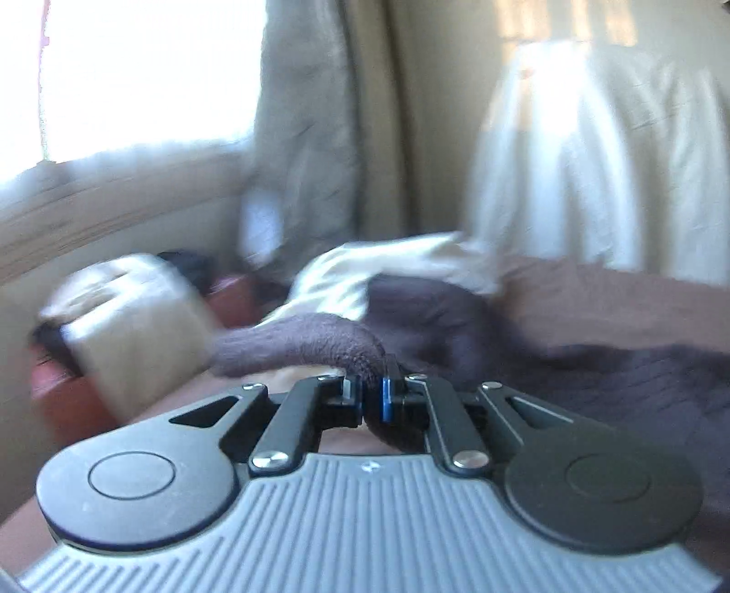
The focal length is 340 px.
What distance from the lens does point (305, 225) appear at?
895mm

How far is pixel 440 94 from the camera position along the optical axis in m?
1.12

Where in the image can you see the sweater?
(320, 342)

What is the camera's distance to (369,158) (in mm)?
1024

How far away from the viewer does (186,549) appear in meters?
0.04

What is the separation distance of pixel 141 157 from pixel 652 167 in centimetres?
126.2

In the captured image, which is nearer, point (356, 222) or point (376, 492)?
point (376, 492)

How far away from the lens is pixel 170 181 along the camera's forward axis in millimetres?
684

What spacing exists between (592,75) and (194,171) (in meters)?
1.07

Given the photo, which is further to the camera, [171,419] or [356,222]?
[356,222]

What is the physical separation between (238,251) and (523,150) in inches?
32.86

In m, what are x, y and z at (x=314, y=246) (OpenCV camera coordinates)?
(-0.160, -0.138, 0.920)

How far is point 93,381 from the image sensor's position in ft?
1.07

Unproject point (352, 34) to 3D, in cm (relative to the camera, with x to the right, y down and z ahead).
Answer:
(-6.9, -87.7, 89.4)

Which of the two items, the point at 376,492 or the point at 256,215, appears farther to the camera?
the point at 256,215

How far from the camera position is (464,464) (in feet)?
0.20

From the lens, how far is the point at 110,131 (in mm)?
545

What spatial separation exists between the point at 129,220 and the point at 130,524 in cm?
80.3
